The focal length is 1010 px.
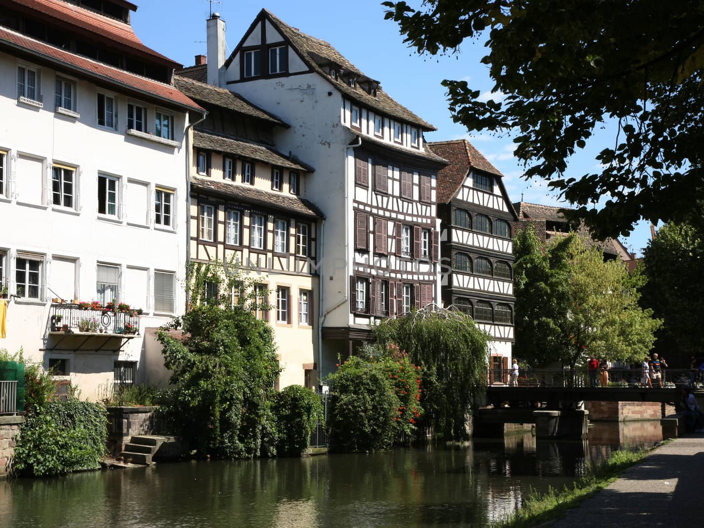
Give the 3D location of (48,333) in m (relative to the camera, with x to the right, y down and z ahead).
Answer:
(-8.54, 1.95, 28.41)

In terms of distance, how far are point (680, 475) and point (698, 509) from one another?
4.69 meters

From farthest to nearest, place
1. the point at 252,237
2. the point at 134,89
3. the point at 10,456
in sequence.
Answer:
the point at 252,237 → the point at 134,89 → the point at 10,456

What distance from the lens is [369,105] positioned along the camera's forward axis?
43267 millimetres

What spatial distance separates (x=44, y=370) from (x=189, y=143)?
9889mm

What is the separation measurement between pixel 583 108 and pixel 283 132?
32462 millimetres

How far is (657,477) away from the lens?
60.6ft

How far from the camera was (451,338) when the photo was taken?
3850 centimetres

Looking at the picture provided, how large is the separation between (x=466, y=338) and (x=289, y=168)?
9.80 metres

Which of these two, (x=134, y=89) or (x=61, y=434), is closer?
(x=61, y=434)

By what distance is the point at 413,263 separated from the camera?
1791 inches

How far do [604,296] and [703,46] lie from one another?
48.1 metres

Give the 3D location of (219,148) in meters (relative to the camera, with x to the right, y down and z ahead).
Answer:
(-4.78, -4.16, 36.49)

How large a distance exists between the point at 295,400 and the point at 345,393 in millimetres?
2941

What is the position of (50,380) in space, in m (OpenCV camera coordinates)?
(-8.00, 3.10, 26.77)

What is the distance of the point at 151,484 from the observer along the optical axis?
24.0 m

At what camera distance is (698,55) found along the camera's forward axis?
10535mm

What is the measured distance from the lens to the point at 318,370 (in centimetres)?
4086

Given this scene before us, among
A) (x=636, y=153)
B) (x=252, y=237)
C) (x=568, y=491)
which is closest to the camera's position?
(x=636, y=153)

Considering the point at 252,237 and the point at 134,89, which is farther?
the point at 252,237

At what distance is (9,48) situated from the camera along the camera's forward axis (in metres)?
27.7

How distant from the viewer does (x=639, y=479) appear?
59.7 ft

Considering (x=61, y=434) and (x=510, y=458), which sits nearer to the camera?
(x=61, y=434)
